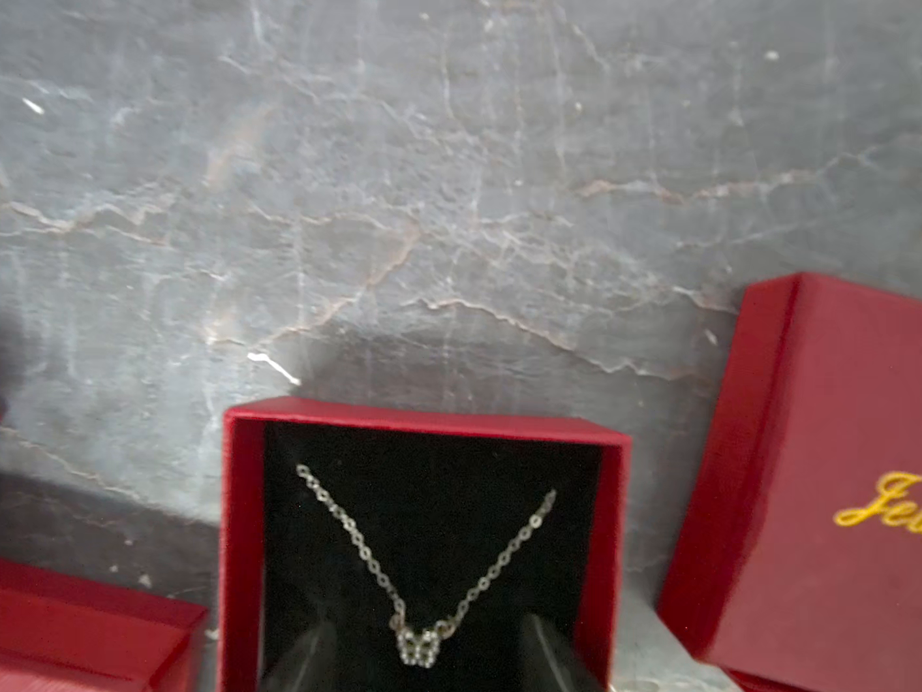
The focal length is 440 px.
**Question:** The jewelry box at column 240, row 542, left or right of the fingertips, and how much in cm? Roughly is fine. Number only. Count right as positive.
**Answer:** -4

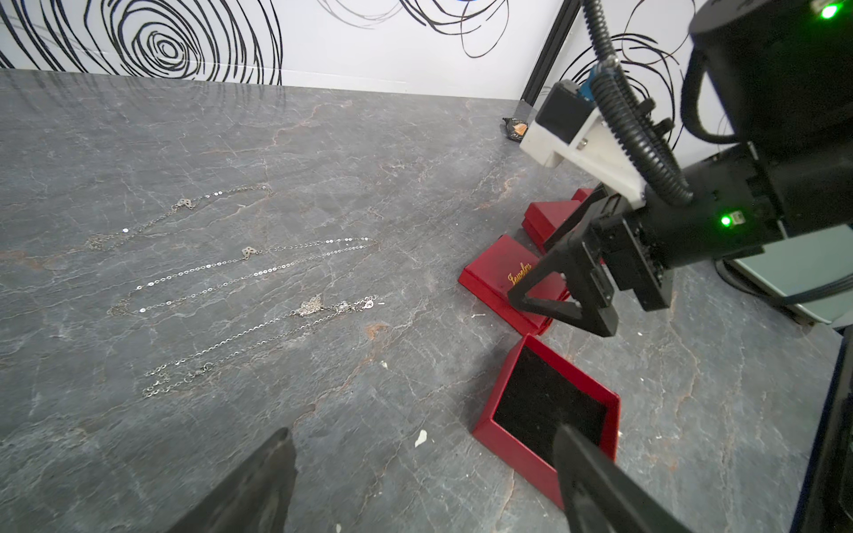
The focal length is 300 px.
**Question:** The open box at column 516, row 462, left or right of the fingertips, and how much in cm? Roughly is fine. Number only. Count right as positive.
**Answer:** 6

